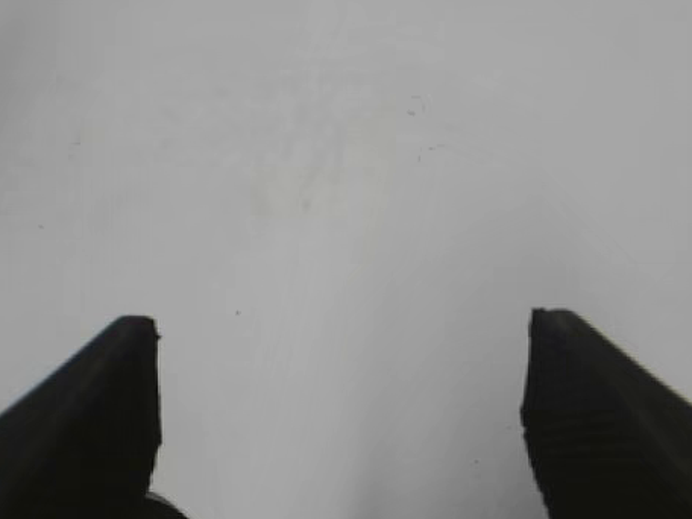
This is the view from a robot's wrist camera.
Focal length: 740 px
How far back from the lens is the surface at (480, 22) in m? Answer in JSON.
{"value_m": 0.521}
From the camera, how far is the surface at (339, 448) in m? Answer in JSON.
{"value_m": 0.361}
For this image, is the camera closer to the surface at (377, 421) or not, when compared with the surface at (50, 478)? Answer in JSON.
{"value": false}
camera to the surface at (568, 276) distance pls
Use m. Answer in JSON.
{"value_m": 0.401}
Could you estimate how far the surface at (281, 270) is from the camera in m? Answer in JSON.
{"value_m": 0.419}
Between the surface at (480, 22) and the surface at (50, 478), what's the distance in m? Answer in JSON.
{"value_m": 0.496}
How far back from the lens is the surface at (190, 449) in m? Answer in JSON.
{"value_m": 0.366}
